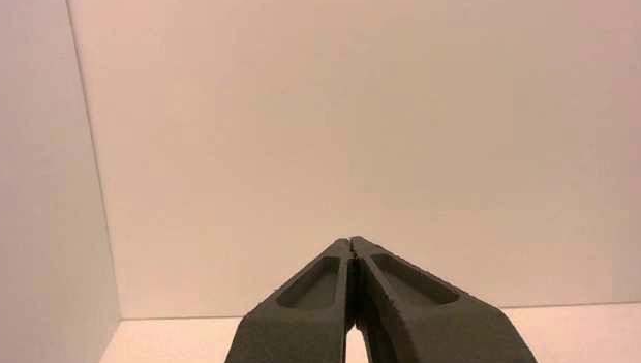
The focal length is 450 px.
In this image, the depth of the surface at (59, 330) is roughly 20.4 in.
The camera's distance to the surface at (374, 93) comes out to 21.9 in.
The camera sees the surface at (438, 249) at a depth of 25.3 in.
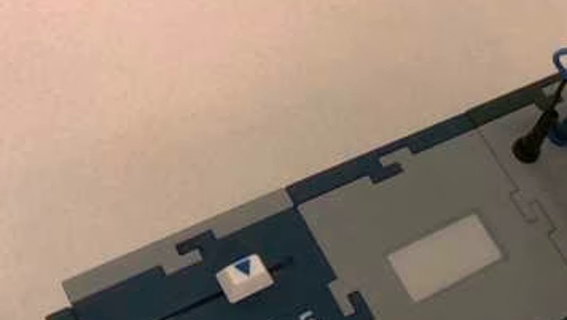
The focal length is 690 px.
In this image, the depth of the surface at (449, 207) is roughly 12.3 in.
The camera's distance to the surface at (182, 241) comes out to 11.6 in.
The camera sees the surface at (410, 311) at a depth of 11.3 in.
